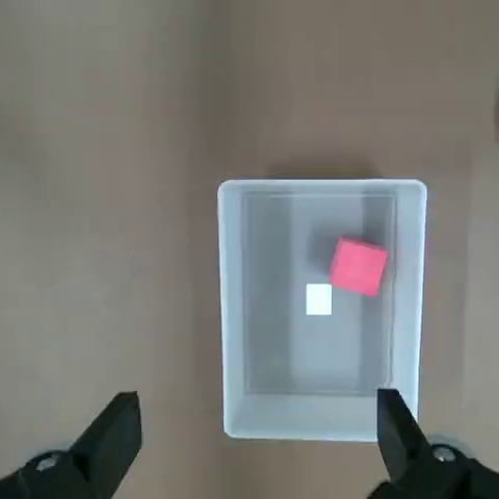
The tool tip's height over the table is 0.42 m.
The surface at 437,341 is 0.00 m above the table.
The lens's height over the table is 0.57 m.
